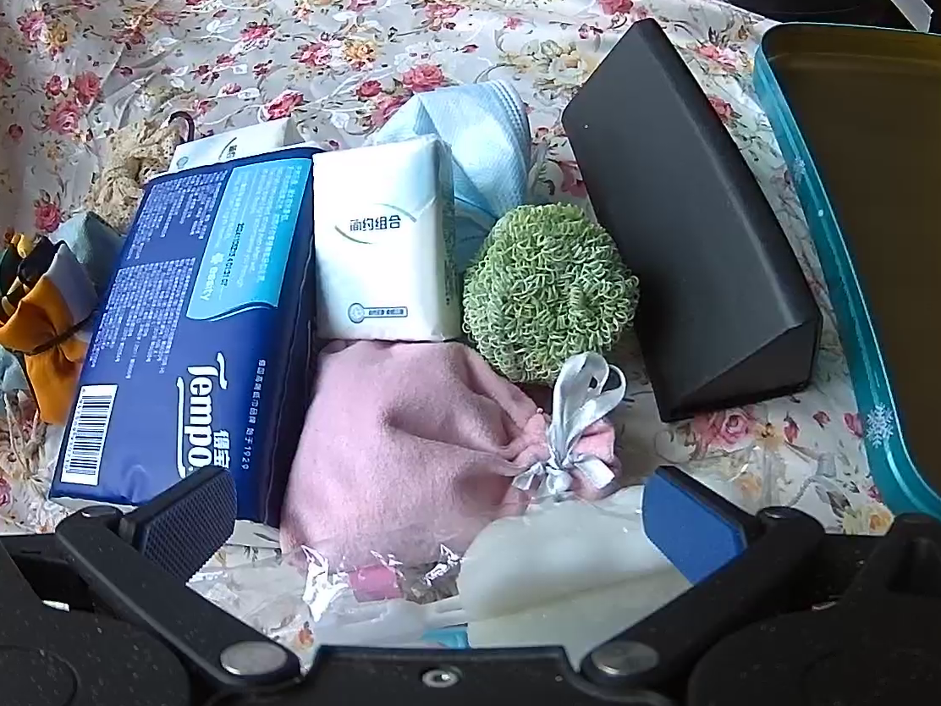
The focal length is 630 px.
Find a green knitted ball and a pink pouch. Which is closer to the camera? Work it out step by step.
Green knitted ball: at (546, 289), depth: about 20.2 cm
Pink pouch: at (402, 441), depth: about 18.1 cm
Compare the depths: 18.1 < 20.2
Answer: pink pouch
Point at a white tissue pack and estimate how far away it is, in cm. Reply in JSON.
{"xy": [382, 239], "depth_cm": 21.8}
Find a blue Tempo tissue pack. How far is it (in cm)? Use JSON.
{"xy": [182, 324], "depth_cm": 21.4}
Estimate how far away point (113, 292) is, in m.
0.231
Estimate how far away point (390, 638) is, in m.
0.166
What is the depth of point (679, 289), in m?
0.213
